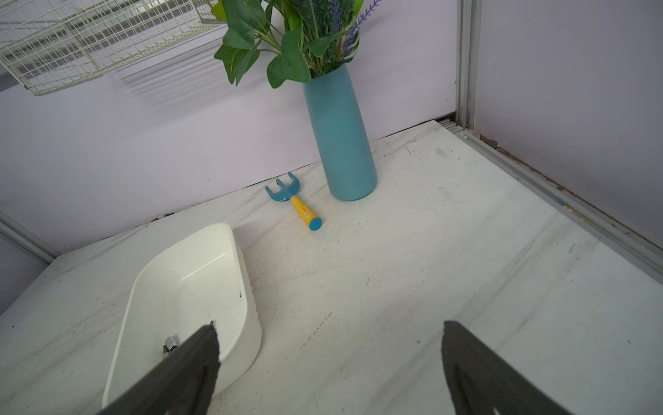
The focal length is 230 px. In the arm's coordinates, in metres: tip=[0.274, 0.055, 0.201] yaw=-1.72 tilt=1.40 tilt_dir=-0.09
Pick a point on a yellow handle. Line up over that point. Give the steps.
Yellow handle: pixel (314, 222)
Where the gripper would land: below the picture
Offset right in the picture ≈ -0.081 m
Offset up in the picture ≈ 0.266 m
Picture right, in the arm's axes = (cos(yaw), sin(yaw)) = (cos(-1.72), sin(-1.72)) = (-0.149, -0.989)
Picture up, in the arm's axes = (-sin(yaw), cos(yaw)) = (0.989, -0.149)
Move = offset right · picture right + offset up · picture up = -0.081 · (-0.149, -0.989) + 0.266 · (0.989, -0.149) = (0.275, 0.040) m
Target = tip + move = (0.274, 0.055) + (0.275, 0.040) = (0.549, 0.095) m
Length of the move = √(0.275² + 0.040²) = 0.278 m
Already lined up (within 0.02 m)? 0.278 ≥ 0.02, so no
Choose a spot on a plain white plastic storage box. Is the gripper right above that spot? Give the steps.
Plain white plastic storage box: pixel (192, 287)
Where the gripper would land: below the picture
Offset right in the picture ≈ -0.310 m
Offset up in the picture ≈ 0.194 m
Picture right, in the arm's axes = (cos(yaw), sin(yaw)) = (cos(-1.72), sin(-1.72)) = (-0.149, -0.989)
Picture up, in the arm's axes = (-sin(yaw), cos(yaw)) = (0.989, -0.149)
Move = offset right · picture right + offset up · picture up = -0.310 · (-0.149, -0.989) + 0.194 · (0.989, -0.149) = (0.238, 0.278) m
Target = tip + move = (0.274, 0.055) + (0.238, 0.278) = (0.512, 0.333) m
Length of the move = √(0.238² + 0.278²) = 0.366 m
Lined up (within 0.02 m)? 0.366 ≥ 0.02, so no
